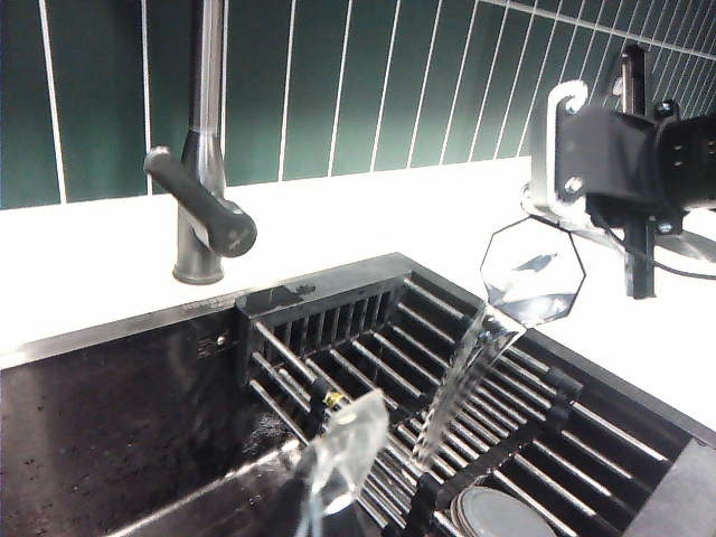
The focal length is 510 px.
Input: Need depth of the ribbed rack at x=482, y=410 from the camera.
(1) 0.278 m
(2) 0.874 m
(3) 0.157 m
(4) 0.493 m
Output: (4)
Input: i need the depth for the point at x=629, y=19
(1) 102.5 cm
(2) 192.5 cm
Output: (1)
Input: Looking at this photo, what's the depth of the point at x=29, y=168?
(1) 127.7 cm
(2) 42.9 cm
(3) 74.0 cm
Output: (2)
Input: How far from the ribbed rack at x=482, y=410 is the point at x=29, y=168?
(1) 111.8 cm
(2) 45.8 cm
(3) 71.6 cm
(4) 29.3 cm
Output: (2)
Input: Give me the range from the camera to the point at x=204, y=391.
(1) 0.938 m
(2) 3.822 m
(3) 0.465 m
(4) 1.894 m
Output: (3)
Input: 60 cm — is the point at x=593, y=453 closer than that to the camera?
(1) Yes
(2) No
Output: (1)
